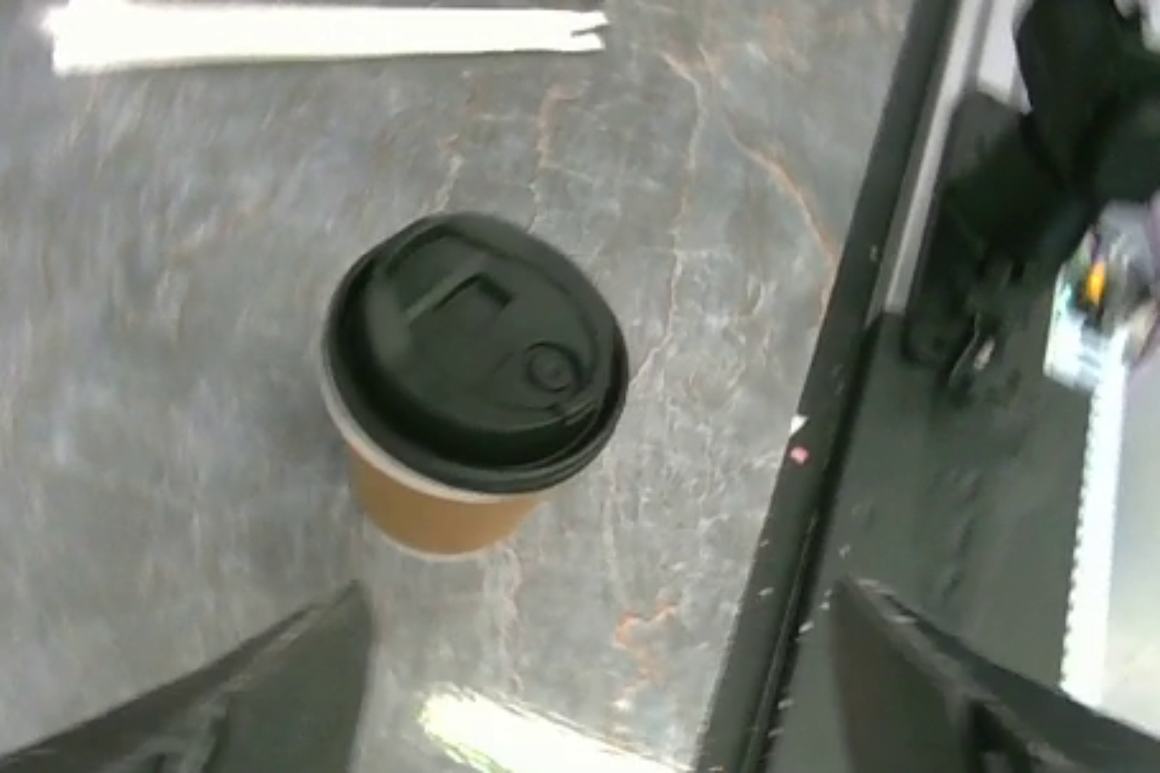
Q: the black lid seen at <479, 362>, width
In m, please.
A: about 0.085 meters
